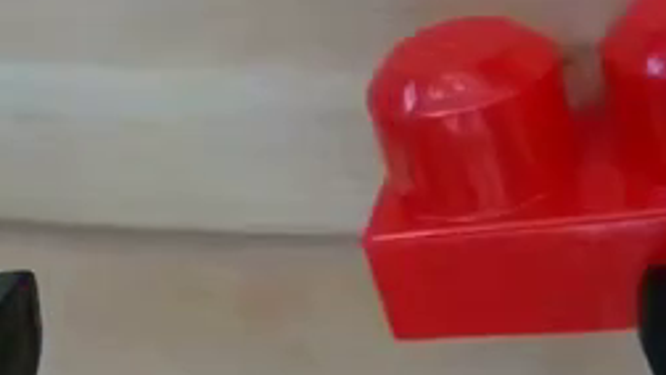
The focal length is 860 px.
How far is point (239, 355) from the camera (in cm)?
18.4
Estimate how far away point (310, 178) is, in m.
0.154
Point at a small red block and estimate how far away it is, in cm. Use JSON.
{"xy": [619, 162], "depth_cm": 11.6}
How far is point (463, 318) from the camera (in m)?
0.122
